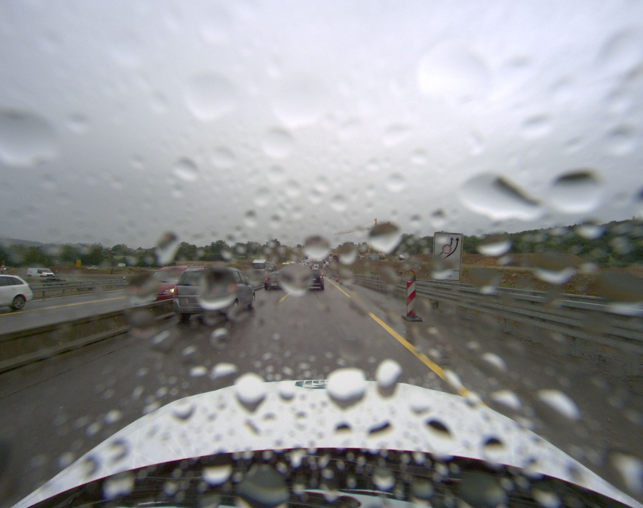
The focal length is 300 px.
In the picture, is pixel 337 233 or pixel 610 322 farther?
pixel 337 233

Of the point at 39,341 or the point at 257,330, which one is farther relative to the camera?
the point at 257,330

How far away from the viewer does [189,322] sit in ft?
25.1

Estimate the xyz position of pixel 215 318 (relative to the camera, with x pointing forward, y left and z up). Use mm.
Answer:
(7796, 2854, -1734)

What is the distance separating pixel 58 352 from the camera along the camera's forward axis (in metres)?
5.17

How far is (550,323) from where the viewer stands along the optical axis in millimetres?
5822

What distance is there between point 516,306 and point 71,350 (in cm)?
931

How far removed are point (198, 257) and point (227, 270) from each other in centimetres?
80

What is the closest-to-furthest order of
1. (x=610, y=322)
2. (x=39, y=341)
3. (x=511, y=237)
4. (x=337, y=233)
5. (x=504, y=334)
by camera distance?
1. (x=610, y=322)
2. (x=39, y=341)
3. (x=504, y=334)
4. (x=511, y=237)
5. (x=337, y=233)

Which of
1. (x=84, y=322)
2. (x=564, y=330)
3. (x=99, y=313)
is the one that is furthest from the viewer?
(x=99, y=313)

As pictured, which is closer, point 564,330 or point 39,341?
point 39,341

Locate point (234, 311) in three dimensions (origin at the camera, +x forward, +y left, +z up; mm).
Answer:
(8280, 2496, -1617)

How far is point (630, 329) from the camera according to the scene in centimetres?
429

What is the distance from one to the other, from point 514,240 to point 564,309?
7129 mm

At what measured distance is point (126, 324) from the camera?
7125 millimetres

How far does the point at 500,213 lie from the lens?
38.9 feet

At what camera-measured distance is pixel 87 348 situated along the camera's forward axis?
5.78 meters

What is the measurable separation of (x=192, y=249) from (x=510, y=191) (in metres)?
11.6

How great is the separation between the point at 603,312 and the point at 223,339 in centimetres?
790

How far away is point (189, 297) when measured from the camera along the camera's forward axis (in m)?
7.80

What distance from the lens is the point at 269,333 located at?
6.93 m

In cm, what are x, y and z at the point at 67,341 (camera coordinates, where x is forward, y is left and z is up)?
(541, 480, -163)

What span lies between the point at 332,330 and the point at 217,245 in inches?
150
